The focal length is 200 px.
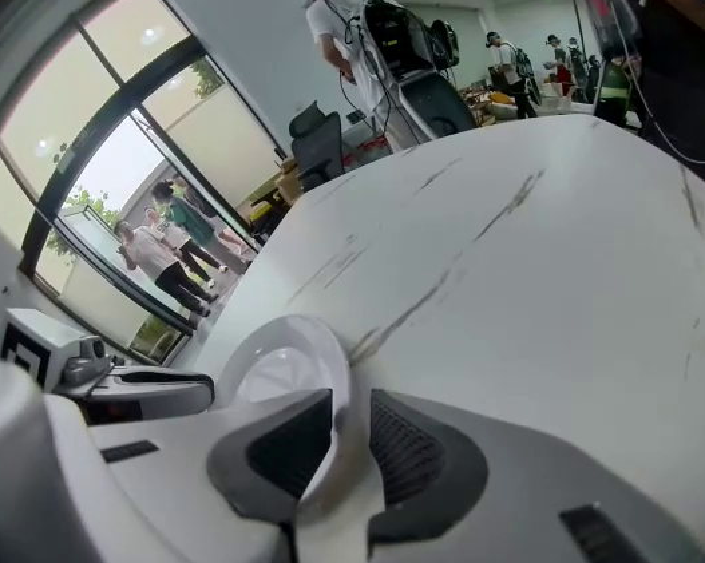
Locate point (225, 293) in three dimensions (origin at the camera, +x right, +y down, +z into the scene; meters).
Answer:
(-1.750, 0.152, 2.523)

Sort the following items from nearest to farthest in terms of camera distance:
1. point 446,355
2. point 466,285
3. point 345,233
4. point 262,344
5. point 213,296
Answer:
point 446,355, point 466,285, point 262,344, point 345,233, point 213,296

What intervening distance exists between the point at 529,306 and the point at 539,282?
0.02 m

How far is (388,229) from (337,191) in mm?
225

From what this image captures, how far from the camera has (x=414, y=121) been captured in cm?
83.9

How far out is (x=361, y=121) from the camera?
169.9cm

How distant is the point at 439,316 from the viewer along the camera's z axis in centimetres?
12.5

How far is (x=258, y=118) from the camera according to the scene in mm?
1861

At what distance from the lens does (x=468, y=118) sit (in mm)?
768

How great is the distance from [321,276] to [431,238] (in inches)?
4.71

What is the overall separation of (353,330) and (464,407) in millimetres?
91

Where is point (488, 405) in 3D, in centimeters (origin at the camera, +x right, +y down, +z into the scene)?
(6.8, 6.2, 7.9)

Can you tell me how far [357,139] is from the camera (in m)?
1.95

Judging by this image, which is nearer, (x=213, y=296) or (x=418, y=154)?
(x=418, y=154)

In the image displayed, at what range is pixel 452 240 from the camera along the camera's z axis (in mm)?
162

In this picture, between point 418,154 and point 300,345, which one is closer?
point 300,345

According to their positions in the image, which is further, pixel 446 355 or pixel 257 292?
pixel 257 292

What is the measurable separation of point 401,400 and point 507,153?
0.33m

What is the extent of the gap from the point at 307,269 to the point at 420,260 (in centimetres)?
14.0

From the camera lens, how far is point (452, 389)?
0.09 meters

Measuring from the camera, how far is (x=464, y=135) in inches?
12.32

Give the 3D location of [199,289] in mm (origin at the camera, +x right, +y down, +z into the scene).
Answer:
(-2172, 93, 2491)

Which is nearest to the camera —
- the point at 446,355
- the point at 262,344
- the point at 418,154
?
the point at 446,355
